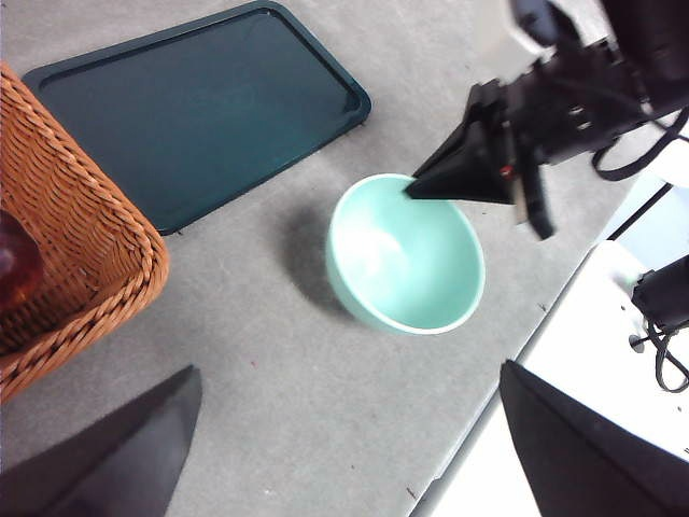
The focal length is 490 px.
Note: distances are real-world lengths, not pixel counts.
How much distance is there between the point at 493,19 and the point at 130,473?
11.52 inches

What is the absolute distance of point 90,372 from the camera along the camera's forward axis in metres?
0.30

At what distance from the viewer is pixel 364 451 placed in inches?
13.36

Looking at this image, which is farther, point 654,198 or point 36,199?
point 654,198

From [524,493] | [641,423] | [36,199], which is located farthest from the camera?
[641,423]

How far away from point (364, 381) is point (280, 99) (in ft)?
0.87

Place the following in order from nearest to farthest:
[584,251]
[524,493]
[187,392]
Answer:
1. [187,392]
2. [524,493]
3. [584,251]

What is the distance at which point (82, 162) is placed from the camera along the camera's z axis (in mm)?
288

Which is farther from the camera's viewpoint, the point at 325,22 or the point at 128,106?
the point at 325,22

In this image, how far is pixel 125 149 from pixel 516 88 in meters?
0.28

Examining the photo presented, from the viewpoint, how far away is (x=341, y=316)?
37.9 centimetres

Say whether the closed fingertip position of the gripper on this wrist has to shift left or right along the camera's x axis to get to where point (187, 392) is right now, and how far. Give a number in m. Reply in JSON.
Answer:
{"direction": "left", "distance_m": 0.039}

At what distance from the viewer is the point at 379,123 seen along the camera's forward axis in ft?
1.61

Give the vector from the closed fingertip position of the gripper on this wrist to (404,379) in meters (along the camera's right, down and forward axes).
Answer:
(0.039, 0.063, 0.252)

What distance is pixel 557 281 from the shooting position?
48.6 cm

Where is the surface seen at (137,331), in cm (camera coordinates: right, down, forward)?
(-13.9, 4.7, 31.8)

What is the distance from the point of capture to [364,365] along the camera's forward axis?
1.206 feet

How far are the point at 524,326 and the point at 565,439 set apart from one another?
0.38m

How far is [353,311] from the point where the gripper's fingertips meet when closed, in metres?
0.22

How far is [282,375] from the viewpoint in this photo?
34.1 cm

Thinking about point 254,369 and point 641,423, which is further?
point 641,423

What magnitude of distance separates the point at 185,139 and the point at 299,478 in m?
0.27

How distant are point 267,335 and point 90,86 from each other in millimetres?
238

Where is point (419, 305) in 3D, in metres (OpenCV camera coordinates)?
(0.052, 0.036, 0.380)

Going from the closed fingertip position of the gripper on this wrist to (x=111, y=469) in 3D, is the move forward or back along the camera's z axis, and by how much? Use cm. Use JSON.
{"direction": "back", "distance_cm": 3.9}

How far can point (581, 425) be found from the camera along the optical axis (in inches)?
3.46

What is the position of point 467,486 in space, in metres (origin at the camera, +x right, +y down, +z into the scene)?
(0.083, 0.164, 0.356)
